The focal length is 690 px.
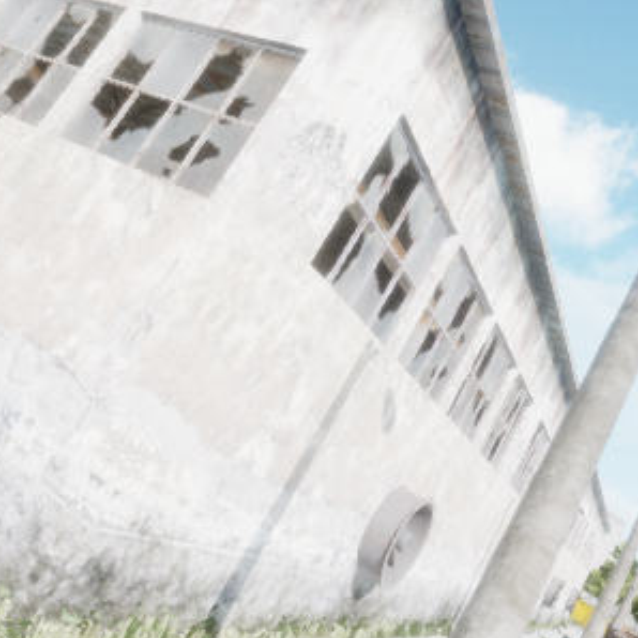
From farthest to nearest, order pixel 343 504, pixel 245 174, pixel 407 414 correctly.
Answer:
pixel 407 414 > pixel 343 504 > pixel 245 174

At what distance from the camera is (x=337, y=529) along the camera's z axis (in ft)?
44.9

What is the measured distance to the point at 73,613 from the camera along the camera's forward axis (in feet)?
26.2

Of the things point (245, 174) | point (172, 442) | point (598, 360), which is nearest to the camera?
point (598, 360)

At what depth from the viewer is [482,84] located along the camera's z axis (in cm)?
1135

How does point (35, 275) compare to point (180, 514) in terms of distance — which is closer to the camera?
point (180, 514)

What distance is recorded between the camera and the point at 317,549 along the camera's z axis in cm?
1329

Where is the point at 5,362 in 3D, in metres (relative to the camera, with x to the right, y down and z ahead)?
(-4.20, 0.55, 9.48)

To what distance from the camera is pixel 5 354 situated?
9.54 m

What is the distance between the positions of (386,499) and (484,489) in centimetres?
807

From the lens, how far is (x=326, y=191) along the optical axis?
9004 mm

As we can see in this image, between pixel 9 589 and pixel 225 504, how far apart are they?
2.94 metres

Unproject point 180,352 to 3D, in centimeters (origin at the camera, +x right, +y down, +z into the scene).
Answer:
(-165, 36, 840)

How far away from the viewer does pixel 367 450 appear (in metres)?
13.4

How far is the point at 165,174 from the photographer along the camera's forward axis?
30418mm

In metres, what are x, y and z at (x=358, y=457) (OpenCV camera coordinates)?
(0.78, 2.56, 13.17)

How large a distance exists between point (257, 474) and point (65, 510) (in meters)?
3.02

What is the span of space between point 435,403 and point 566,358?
32.0 ft

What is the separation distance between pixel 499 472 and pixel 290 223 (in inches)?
665

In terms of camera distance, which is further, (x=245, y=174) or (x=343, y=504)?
(x=343, y=504)

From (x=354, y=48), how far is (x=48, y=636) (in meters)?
8.03

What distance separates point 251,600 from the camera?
39.0ft
